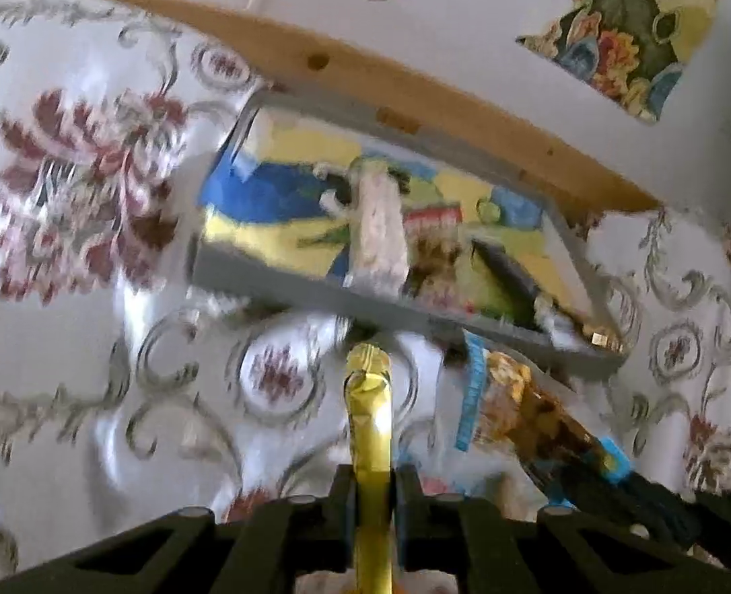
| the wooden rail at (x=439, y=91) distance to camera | 515 millimeters |
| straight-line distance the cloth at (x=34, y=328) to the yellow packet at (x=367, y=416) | 215 millimeters |
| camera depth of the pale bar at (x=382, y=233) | 374 millimeters |
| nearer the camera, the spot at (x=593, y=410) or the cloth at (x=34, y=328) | The cloth at (x=34, y=328) |
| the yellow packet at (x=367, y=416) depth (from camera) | 125 millimeters |
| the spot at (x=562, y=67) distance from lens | 561 millimeters |
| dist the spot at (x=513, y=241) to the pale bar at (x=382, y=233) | 203 millimeters |
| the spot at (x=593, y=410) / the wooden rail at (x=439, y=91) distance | 365 millimeters |
